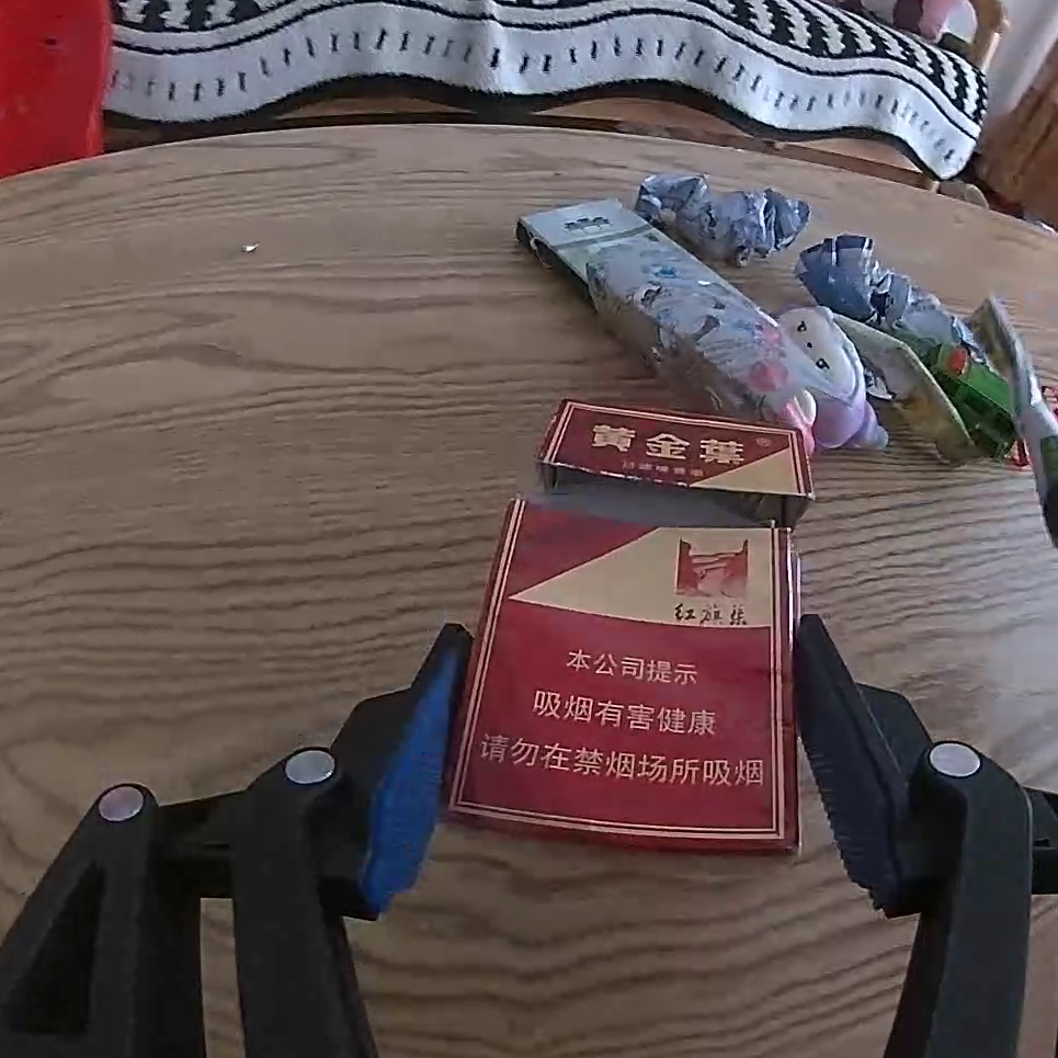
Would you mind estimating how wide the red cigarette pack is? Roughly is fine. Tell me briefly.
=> 0.05 metres
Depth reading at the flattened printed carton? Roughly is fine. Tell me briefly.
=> 0.30 metres from the camera.
